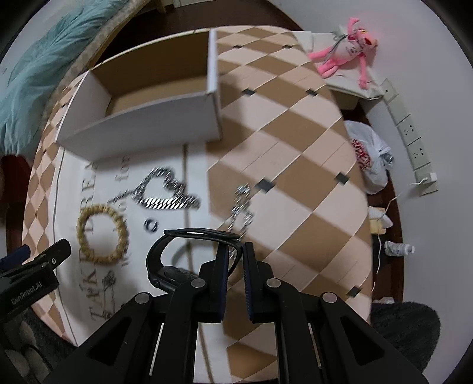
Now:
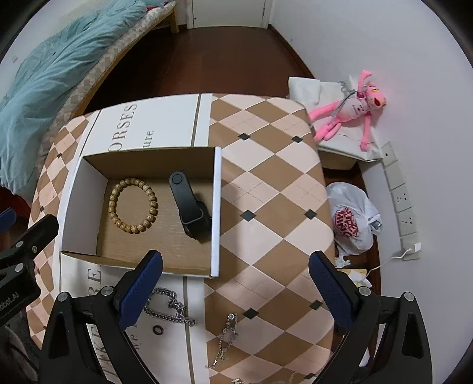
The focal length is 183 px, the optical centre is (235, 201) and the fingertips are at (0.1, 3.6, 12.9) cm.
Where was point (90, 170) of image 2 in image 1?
[93, 83]
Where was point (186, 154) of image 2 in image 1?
[181, 44]
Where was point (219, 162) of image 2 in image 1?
[213, 43]
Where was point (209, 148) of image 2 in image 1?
[203, 34]
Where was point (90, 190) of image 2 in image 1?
[93, 99]
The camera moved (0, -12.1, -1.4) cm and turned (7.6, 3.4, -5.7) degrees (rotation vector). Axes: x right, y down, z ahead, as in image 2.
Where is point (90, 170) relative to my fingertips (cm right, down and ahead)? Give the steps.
In image 1: (93, 83)
Lens distortion: too large to triangulate
Depth by eye: about 17.9 cm
Right of the camera: about -18.8 cm
Down from the camera: about -4.0 cm
Offset = (right, down, depth) - fingertips = (-18.8, -4.0, 17.9) - (0.1, 3.6, 12.9) = (-18.9, -7.6, 5.0) cm
Between the fingers? no
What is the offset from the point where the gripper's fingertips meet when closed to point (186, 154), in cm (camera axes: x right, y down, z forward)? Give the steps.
In image 1: (181, 44)
Lens distortion: too large to triangulate
Depth by eye: about 17.9 cm
Right of the camera: about -5.0 cm
Down from the camera: about -4.8 cm
Offset = (right, down, depth) - fingertips = (-5.0, -4.8, 17.9) - (0.1, 3.6, 12.9) = (-5.1, -8.4, 5.0) cm
Between the fingers? no
